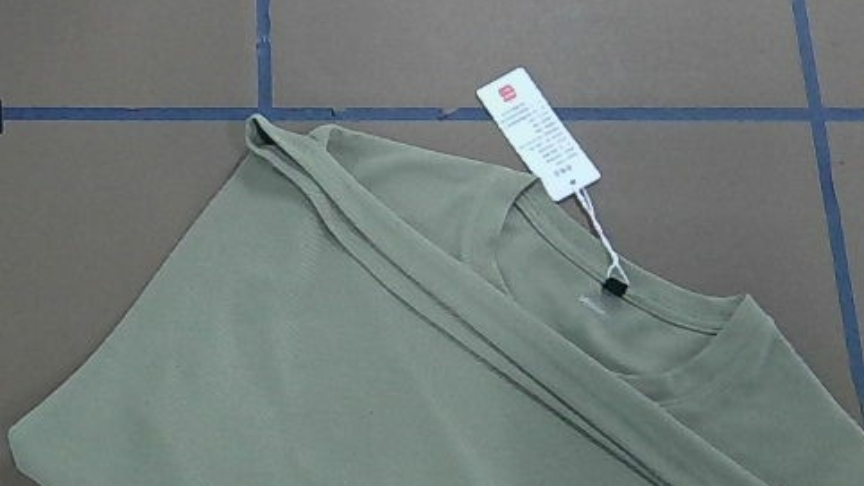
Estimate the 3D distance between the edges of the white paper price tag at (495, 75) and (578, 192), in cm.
10.3
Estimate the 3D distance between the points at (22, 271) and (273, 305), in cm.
17.5
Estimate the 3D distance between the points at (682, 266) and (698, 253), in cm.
1.5
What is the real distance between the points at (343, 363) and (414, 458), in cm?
7.8
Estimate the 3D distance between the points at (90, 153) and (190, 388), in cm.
19.5
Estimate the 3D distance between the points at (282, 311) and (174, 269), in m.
0.08
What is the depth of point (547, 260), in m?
0.85
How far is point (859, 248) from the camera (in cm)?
86.3
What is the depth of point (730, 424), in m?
0.82
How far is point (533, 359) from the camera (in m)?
0.82
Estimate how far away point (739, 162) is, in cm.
89.1
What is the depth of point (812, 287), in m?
0.85
